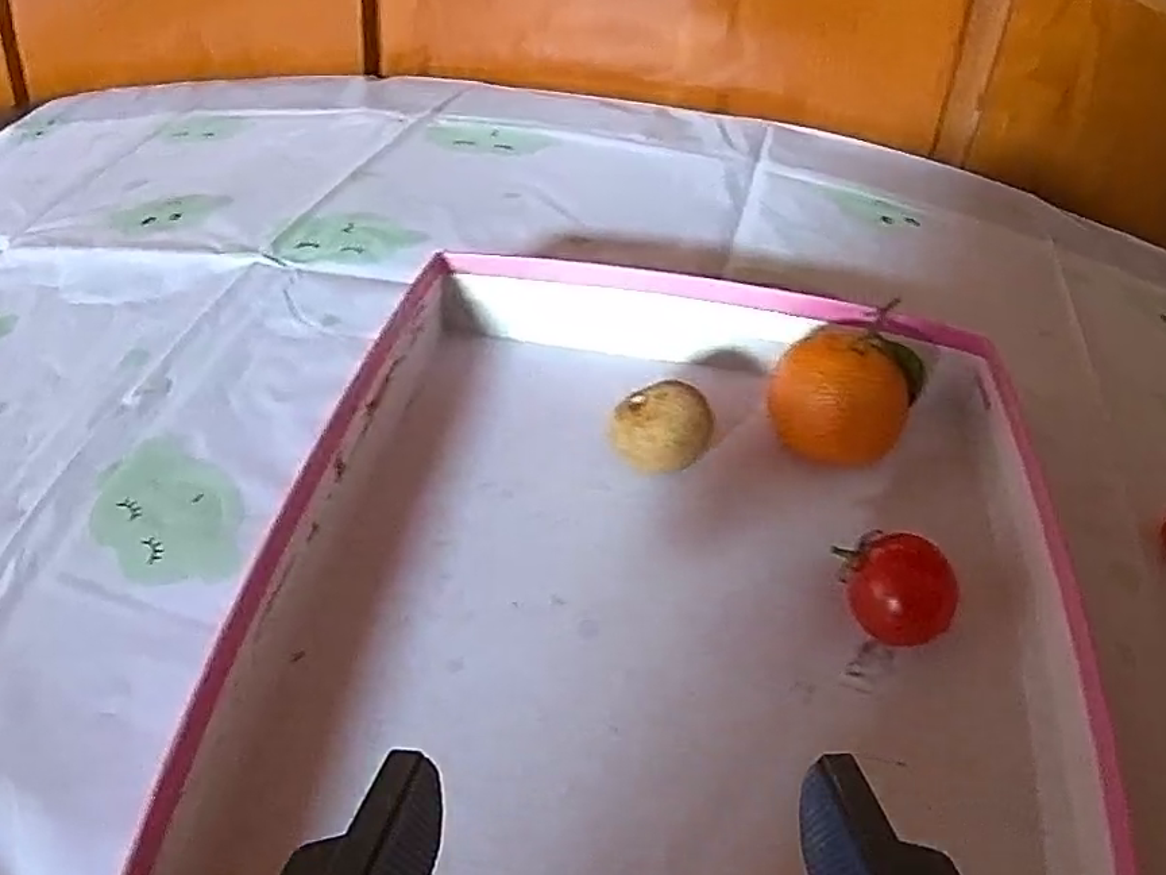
To stop the tomato at pixel (904, 589) from being pushed sideways into the pale fruit at pixel (661, 423), which side of the tomato at pixel (904, 589) should a stopper go on, right or left, as the camera sees it?
[a] left
[b] right
[a]
Would cropping away the left half of the photo leave the part of the pink-rimmed tray at pixel (1057, 555) in it?
[a] yes
[b] no
[a]
